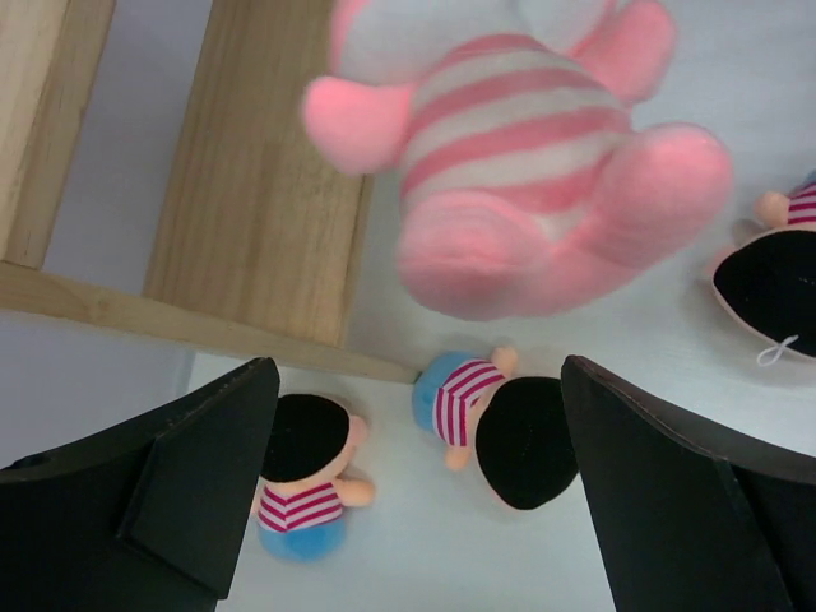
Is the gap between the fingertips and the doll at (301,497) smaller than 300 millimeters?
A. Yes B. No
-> B. No
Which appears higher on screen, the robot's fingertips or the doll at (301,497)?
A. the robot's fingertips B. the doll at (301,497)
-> A. the robot's fingertips
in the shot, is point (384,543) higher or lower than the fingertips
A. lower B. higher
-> A. lower
